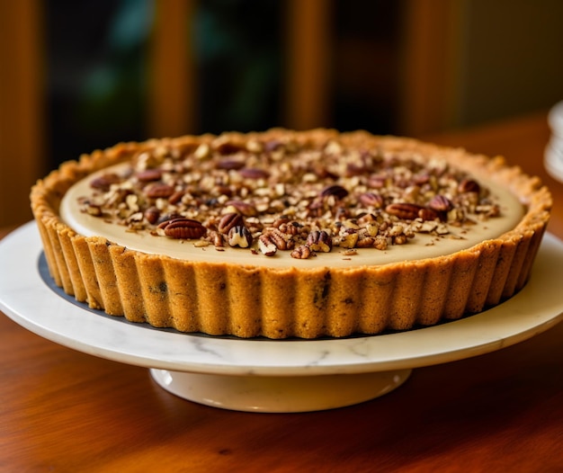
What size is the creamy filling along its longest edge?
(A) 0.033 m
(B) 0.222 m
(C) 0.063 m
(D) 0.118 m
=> B
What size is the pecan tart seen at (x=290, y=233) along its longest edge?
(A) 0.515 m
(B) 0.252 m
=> B
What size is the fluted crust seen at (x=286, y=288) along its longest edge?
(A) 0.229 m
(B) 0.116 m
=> A
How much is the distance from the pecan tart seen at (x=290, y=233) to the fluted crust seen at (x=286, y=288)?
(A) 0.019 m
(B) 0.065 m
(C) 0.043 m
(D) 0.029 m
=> C
